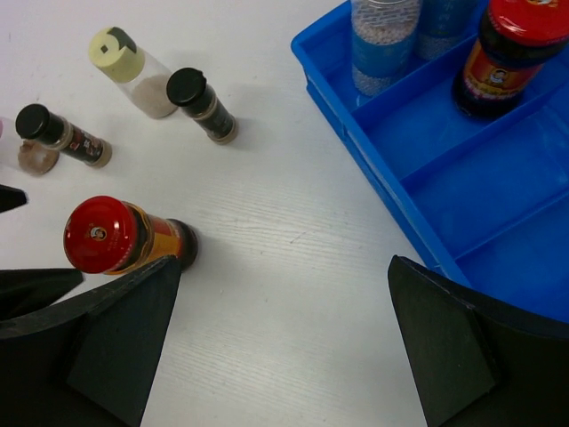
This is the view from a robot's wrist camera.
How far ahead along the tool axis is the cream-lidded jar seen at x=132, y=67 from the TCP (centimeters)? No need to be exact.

That'd be 28 cm.

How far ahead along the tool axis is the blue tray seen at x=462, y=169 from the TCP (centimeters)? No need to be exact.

That'd be 19 cm.

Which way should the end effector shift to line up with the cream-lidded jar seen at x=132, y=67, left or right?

It's left for the cream-lidded jar seen at x=132, y=67.

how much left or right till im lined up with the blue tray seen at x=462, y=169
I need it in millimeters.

Just about 186 mm right.

